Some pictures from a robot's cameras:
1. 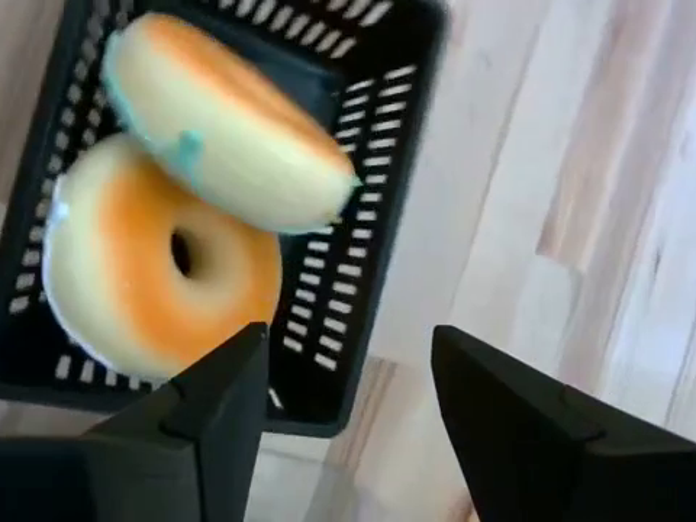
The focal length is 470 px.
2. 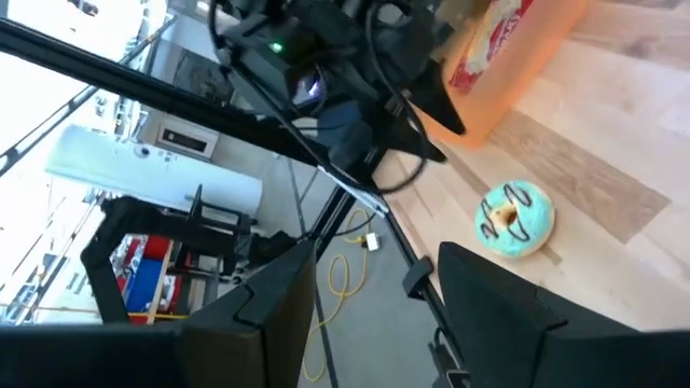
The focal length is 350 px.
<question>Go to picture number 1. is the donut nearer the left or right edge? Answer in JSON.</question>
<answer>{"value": "left"}</answer>
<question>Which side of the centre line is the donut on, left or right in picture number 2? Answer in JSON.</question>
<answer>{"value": "right"}</answer>
